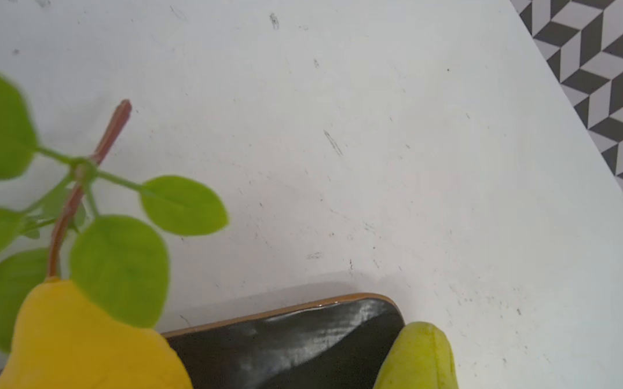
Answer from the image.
Need depth of the spot at pixel 611,67 from the camera.
14in
How far is the spot at pixel 383,344 to the spot at pixel 611,67?
14in
Report the depth value at the spot at pixel 161,109.
8in
is the spot at pixel 242,94 further away than 20in from cam
no
Can you tell how far the spot at pixel 261,2 is from the camera?
10in
